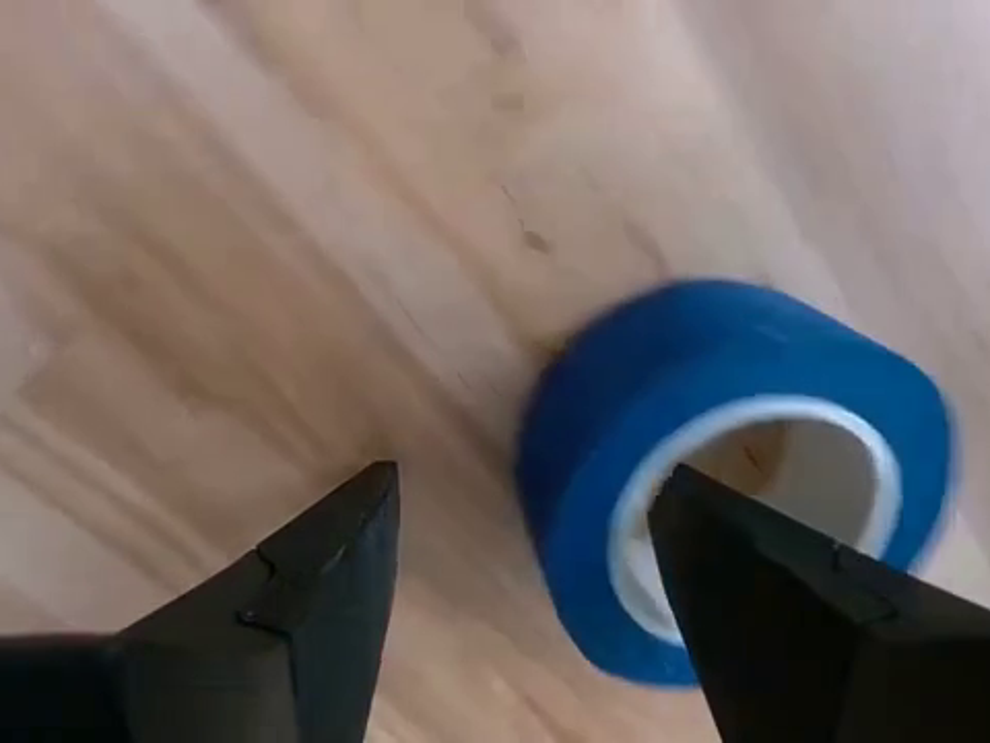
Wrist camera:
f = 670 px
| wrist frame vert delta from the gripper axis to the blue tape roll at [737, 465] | 0.2 cm up |
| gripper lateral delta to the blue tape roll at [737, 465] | 3.5 cm to the right |
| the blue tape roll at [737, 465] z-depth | 11.2 cm |
